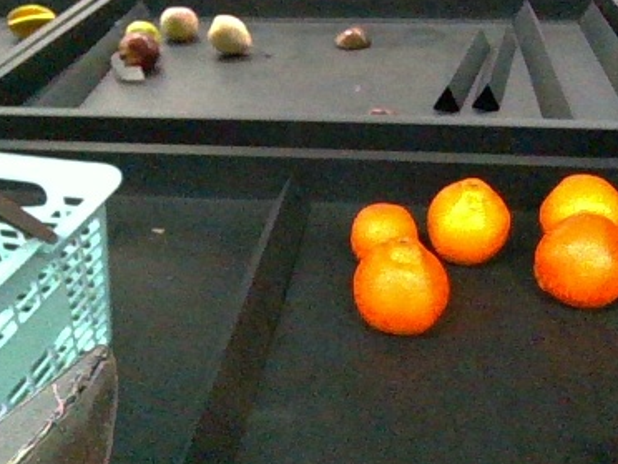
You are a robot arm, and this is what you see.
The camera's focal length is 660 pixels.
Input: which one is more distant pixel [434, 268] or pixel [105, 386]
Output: Pixel [434, 268]
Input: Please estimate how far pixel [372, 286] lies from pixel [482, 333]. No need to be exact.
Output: Roughly 126 mm
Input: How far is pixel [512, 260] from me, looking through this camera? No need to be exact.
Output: Roughly 785 mm
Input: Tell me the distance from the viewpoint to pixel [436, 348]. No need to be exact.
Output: Roughly 668 mm
